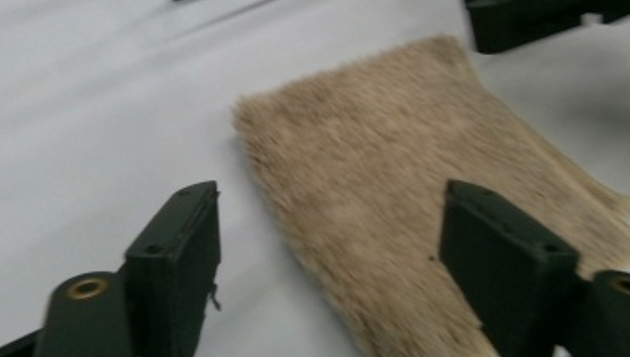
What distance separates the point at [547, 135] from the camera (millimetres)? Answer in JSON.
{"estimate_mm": 213}
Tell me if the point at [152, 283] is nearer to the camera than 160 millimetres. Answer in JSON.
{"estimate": true}
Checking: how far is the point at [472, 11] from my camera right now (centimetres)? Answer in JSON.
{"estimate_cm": 16.7}
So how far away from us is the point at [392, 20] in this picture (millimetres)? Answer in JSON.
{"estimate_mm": 238}
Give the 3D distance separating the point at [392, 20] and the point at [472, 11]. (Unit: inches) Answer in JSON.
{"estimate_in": 3.1}
